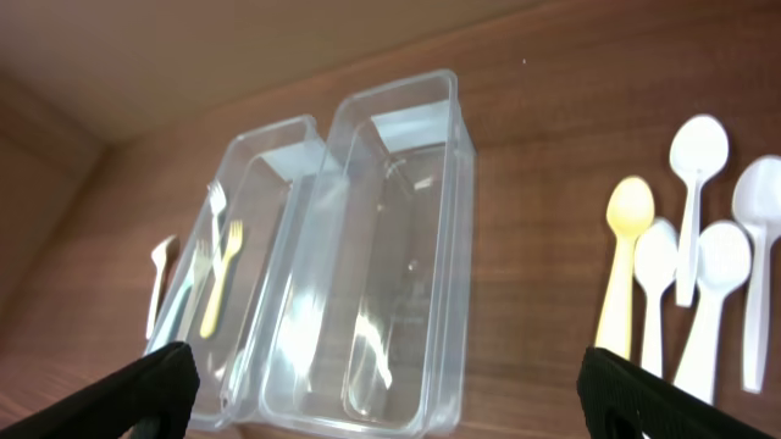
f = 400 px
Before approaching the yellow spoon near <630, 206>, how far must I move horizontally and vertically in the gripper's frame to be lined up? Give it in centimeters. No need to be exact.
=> right: 20 cm and down: 5 cm
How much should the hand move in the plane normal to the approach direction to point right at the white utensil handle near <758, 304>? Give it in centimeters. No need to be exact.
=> right: 25 cm and down: 9 cm
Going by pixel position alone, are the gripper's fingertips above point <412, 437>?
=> yes
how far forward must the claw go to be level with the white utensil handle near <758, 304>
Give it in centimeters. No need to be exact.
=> ~14 cm
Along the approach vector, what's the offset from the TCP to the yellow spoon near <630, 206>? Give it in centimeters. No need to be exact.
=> ~23 cm
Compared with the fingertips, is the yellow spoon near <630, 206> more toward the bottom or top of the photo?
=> top
